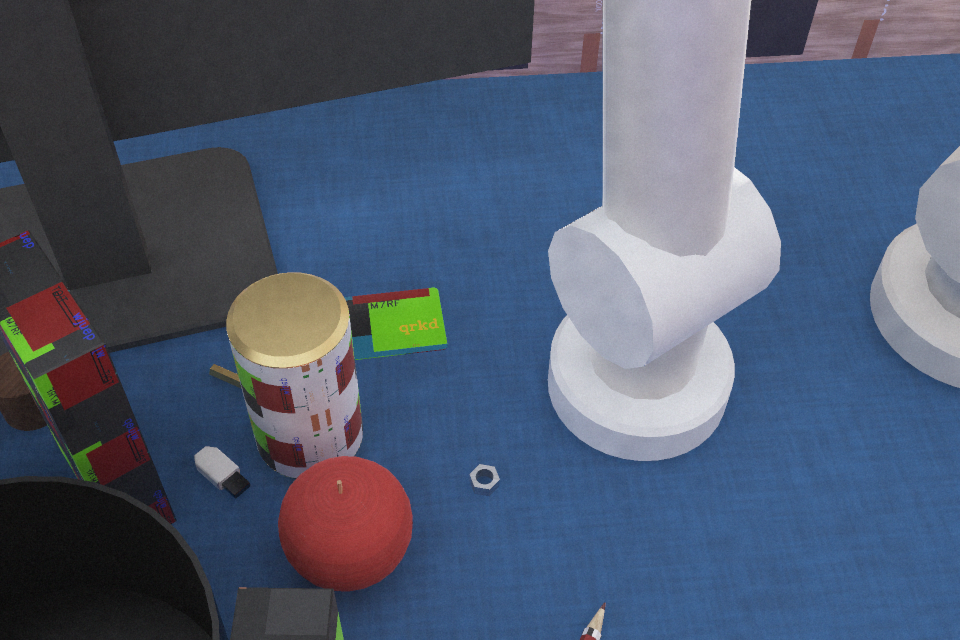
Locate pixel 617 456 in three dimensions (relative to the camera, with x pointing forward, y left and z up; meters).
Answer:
(0.691, -0.084, -0.084)

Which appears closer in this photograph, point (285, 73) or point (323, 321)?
point (323, 321)

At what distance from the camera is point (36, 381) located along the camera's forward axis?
0.52 m

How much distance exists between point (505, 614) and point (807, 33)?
76.5 centimetres

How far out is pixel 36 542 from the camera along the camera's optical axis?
1.938ft

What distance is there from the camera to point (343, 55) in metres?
0.71

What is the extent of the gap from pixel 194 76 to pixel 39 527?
0.934 ft

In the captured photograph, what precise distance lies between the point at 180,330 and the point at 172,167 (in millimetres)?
155

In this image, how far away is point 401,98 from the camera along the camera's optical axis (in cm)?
90.4

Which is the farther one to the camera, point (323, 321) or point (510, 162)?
point (510, 162)

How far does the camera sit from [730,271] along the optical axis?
0.60m

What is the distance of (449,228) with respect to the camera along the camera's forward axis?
815 millimetres

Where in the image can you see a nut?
(484, 487)

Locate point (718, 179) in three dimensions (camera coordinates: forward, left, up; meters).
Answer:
(0.561, -0.119, 0.070)

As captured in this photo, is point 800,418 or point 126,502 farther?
point 800,418

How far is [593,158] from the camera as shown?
86.3cm

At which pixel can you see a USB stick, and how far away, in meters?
(221, 471), 0.675 meters

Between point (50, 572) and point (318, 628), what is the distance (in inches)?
9.89

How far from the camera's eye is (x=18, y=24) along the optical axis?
1.976ft
